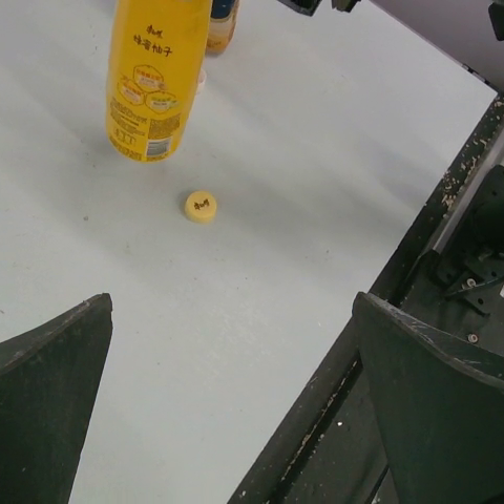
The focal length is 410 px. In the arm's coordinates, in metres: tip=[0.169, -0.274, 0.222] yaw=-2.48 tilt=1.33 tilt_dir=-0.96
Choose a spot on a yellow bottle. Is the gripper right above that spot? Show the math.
Yellow bottle: at (158, 42)
Where the gripper would land: (183, 384)
Error right in the image ≈ -0.040 m
Error up in the image ≈ 0.193 m
Image right, in the arm's axes = (cos(yaw), sin(yaw)) = (cos(-2.48), sin(-2.48)) = (-0.789, -0.614)
Image up, in the arm's axes = (-sin(yaw), cos(yaw)) = (0.614, -0.789)
Move = error right · image right + error up · image up = -0.040 · (-0.789, -0.614) + 0.193 · (0.614, -0.789) = (0.150, -0.128) m
New position = tip + move = (0.169, -0.274) + (0.150, -0.128) = (0.319, -0.402) m
Distance to move = √(0.150² + (-0.128)²) = 0.197 m
Lined up (within 0.02 m)? 0.197 ≥ 0.02, so no
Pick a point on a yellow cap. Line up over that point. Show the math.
Yellow cap: at (200, 205)
Where the gripper would land: (183, 384)
Error right in the image ≈ 0.007 m
Error up in the image ≈ 0.165 m
Image right, in the arm's axes = (cos(yaw), sin(yaw)) = (cos(-2.48), sin(-2.48)) = (-0.789, -0.614)
Image up, in the arm's axes = (-sin(yaw), cos(yaw)) = (0.614, -0.789)
Move = error right · image right + error up · image up = 0.007 · (-0.789, -0.614) + 0.165 · (0.614, -0.789) = (0.096, -0.134) m
New position = tip + move = (0.169, -0.274) + (0.096, -0.134) = (0.265, -0.408) m
Distance to move = √(0.096² + (-0.134)²) = 0.165 m
Lined up before the move (within 0.02 m)? 0.165 ≥ 0.02, so no
